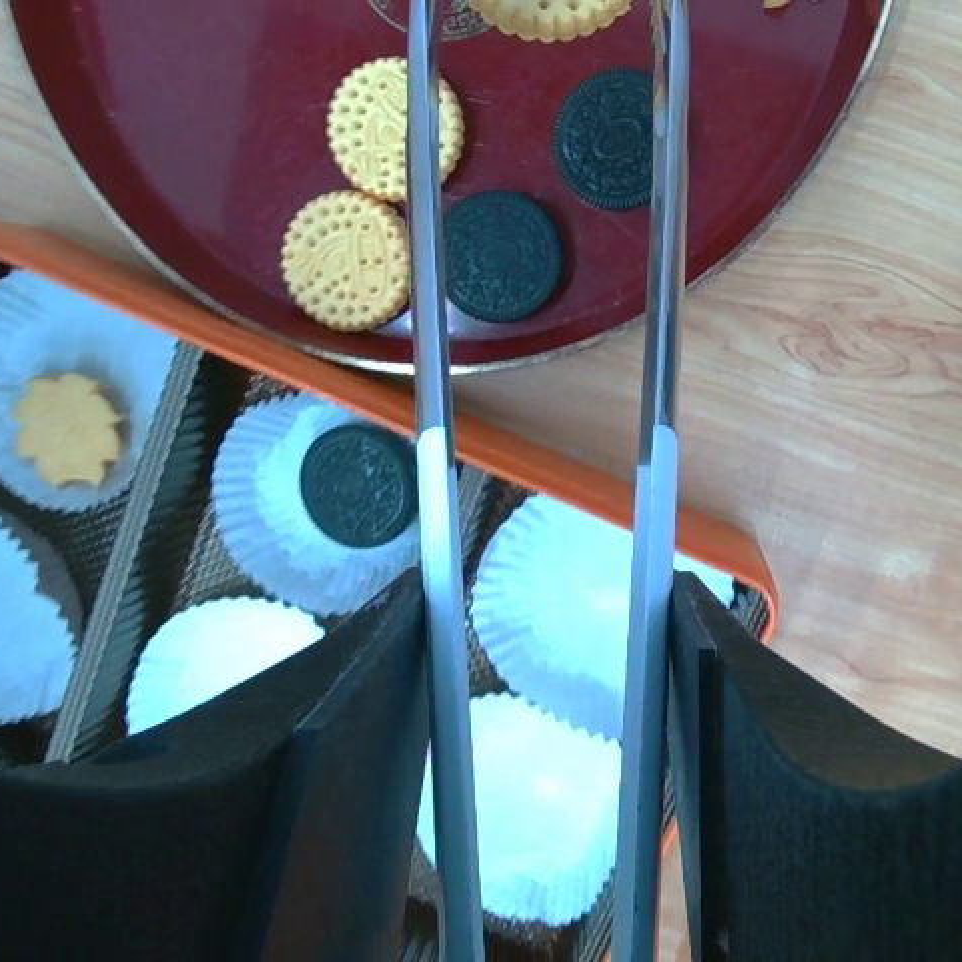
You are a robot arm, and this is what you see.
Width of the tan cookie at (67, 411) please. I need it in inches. roughly 1.6 inches
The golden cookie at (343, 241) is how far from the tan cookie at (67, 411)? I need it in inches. roughly 4.9 inches
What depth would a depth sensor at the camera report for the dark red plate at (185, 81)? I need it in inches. roughly 12.3 inches
